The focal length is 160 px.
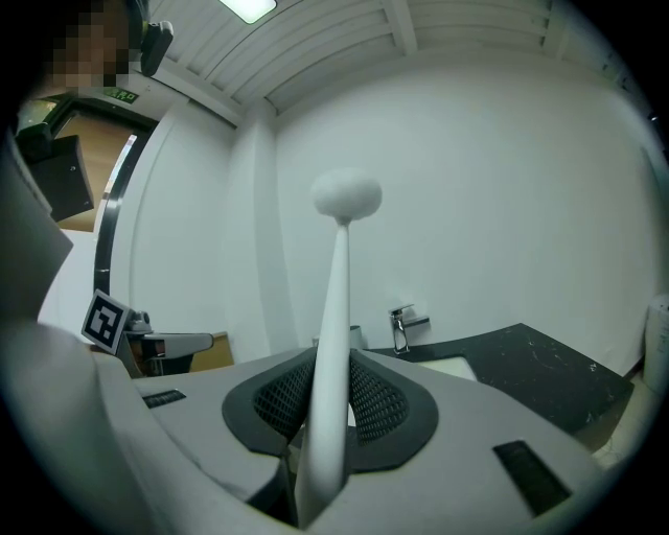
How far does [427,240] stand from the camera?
0.632 metres

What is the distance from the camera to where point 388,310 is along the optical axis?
2.202ft

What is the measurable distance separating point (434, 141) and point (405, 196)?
0.374 metres

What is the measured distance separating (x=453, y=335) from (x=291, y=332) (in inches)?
31.55

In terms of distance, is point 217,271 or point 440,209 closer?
point 440,209

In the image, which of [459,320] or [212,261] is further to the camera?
[212,261]

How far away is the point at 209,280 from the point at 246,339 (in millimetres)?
411

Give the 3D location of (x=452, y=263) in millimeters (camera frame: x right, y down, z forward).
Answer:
(502, -8, 587)

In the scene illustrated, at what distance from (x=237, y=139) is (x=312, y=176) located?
884 millimetres

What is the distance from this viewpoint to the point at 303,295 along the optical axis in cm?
85.0

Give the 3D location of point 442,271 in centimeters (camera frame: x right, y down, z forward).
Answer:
(46.2, 2.3, 60.1)

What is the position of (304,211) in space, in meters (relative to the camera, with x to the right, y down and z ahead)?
(-0.176, -0.316, 0.884)

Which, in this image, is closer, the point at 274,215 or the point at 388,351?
the point at 388,351

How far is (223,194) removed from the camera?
3.110 ft

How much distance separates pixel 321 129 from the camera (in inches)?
34.99

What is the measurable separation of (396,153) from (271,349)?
117.6cm

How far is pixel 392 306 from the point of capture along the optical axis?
2.211 ft

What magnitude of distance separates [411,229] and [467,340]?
1.789ft

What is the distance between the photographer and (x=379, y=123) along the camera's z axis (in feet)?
2.398

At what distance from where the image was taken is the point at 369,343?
0.696 m

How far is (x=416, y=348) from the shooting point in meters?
0.595
